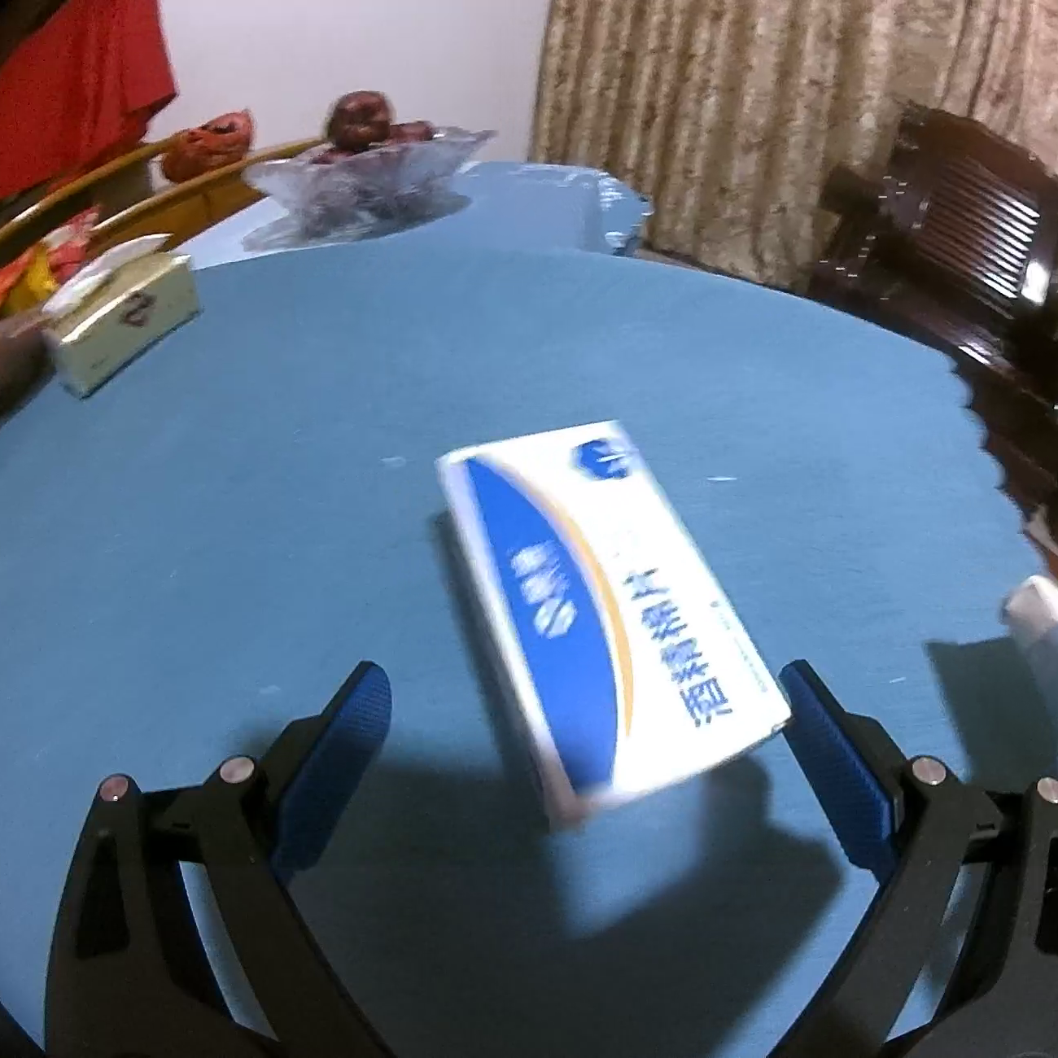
(1) Can you tell how far the tissue box at pixel <631, 670> is from the camera in meters? No need to be exact.
Solution: Approximately 0.10 m.
(2) I need the width of the tissue box at pixel <631, 670>. (in meters) No need to be exact.
Solution: Approximately 0.05 m.
